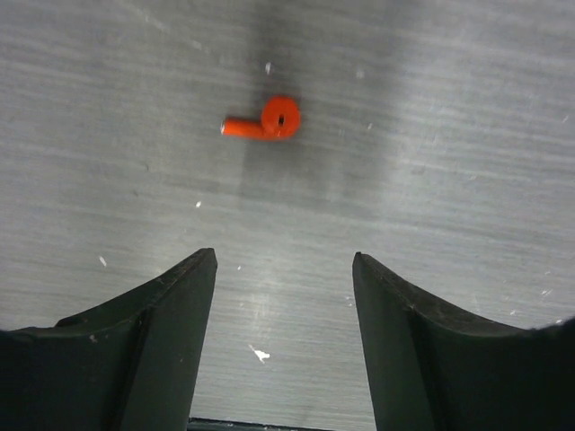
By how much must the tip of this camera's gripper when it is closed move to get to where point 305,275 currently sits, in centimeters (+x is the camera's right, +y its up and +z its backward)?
(1.3, -1.6, -5.1)

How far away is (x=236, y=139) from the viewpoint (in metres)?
0.154

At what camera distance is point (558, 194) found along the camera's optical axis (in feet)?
0.562

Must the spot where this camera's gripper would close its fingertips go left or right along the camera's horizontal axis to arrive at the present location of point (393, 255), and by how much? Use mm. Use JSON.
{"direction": "right", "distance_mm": 60}

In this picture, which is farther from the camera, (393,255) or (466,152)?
(393,255)

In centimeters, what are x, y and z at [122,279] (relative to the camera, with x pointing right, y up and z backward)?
(-9.5, -3.6, -20.2)

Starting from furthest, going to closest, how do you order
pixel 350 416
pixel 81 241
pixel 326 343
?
pixel 350 416, pixel 326 343, pixel 81 241

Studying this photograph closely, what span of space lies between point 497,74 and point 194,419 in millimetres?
323

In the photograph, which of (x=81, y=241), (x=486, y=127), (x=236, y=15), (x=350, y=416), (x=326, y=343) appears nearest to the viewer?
(x=236, y=15)

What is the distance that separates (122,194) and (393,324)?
0.138 m

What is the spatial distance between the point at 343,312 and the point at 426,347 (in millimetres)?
151

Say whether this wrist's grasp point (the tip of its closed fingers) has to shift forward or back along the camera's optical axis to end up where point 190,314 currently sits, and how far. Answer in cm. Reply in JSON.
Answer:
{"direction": "back", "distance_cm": 3.8}

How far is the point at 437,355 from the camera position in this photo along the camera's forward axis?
67 mm

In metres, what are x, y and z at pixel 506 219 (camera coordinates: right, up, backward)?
(0.112, -0.001, -0.179)

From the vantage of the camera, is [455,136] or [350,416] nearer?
[455,136]

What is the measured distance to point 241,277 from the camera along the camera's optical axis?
0.202 metres

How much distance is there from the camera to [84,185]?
6.56 inches

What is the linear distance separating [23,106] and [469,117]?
0.615 feet

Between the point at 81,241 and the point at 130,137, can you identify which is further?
the point at 81,241

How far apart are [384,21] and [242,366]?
0.751ft

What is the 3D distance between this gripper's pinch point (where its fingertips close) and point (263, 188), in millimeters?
37

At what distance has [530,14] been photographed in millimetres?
127

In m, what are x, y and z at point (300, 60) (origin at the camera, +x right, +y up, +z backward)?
(0.005, 0.061, -0.136)

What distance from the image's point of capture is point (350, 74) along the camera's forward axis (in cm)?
13.9

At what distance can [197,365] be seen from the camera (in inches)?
4.87

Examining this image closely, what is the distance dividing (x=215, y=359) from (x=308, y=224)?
13.3 centimetres

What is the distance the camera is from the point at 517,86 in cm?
14.2
